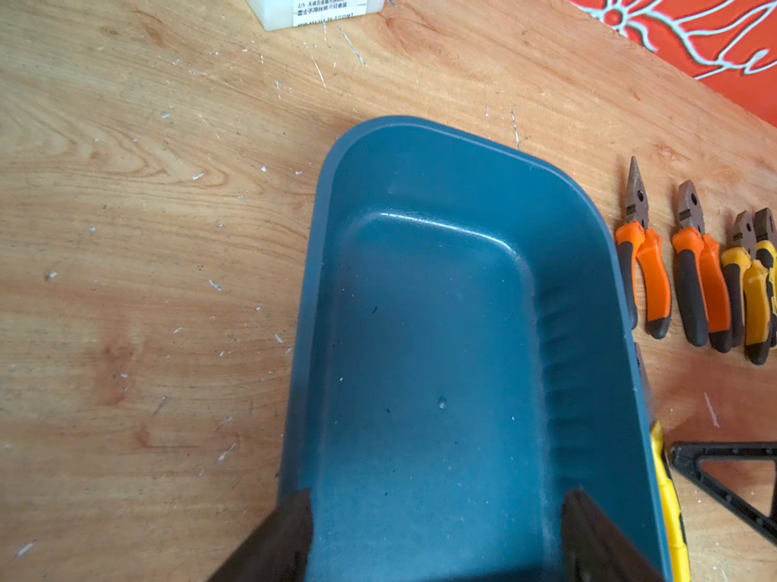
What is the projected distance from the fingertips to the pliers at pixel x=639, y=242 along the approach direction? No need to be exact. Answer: 22 centimetres forward.
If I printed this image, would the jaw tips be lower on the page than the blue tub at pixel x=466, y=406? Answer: Yes.
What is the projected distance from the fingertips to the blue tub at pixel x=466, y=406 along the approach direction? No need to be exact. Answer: 10 centimetres forward.
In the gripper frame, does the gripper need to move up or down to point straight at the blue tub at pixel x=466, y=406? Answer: Move down.
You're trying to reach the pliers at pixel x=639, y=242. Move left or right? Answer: Right, judging by the image.
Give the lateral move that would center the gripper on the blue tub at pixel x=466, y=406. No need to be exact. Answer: That's 2 centimetres to the right.
